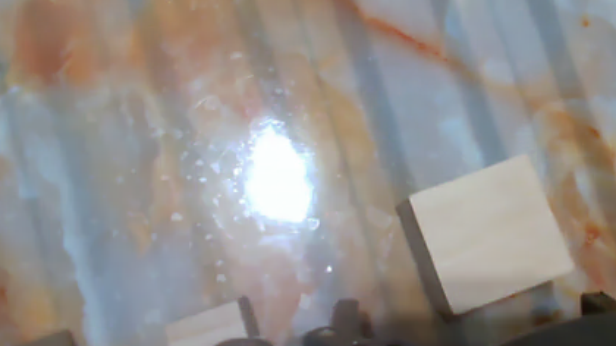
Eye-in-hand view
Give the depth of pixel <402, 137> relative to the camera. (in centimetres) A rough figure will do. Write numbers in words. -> Thirty centimetres
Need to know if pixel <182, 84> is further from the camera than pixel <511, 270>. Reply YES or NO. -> YES
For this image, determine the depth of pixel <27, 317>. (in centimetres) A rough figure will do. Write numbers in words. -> Twenty-nine centimetres
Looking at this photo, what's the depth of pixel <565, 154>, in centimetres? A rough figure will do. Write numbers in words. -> Thirty centimetres
